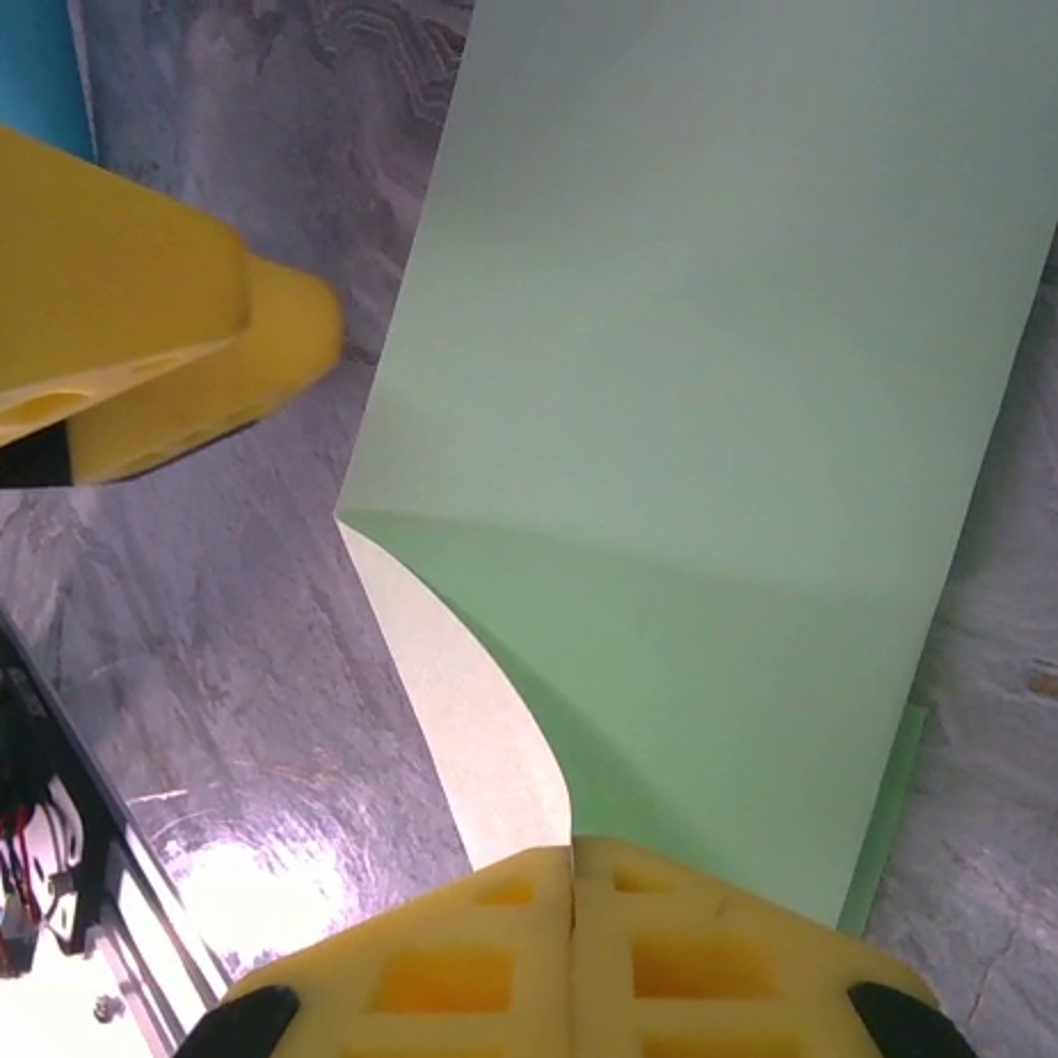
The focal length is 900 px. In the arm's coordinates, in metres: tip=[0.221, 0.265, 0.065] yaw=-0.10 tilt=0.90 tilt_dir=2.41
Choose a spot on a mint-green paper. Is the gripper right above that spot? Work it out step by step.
Mint-green paper: at (730, 252)
Where the gripper would land: (783, 813)
Offset right in the picture ≈ -0.004 m
Offset up in the picture ≈ 0.077 m
Picture right, in the arm's axes = (cos(yaw), sin(yaw)) = (cos(-0.10), sin(-0.10)) = (0.995, -0.100)
Picture up, in the arm's axes = (-sin(yaw), cos(yaw)) = (0.100, 0.995)
Move = offset right · picture right + offset up · picture up = -0.004 · (0.995, -0.100) + 0.077 · (0.100, 0.995) = (0.004, 0.077) m
Target = tip + move = (0.221, 0.265) + (0.004, 0.077) = (0.225, 0.342) m
Length of the move = √(0.004² + 0.077²) = 0.077 m
Lined up (within 0.02 m)? 0.077 ≥ 0.02, so no
